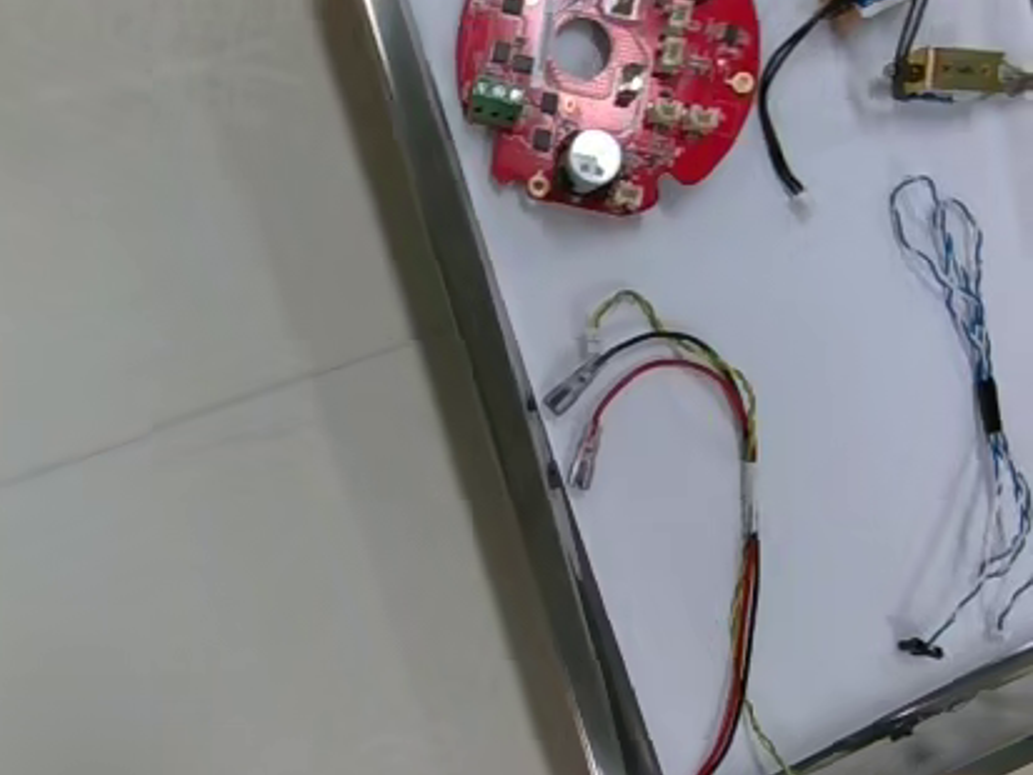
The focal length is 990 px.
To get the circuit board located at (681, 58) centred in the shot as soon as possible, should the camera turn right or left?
right
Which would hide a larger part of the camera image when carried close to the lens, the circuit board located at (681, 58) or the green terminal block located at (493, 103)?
the circuit board
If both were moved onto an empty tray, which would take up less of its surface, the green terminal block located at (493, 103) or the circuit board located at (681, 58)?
the green terminal block
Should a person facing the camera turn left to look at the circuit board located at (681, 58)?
yes
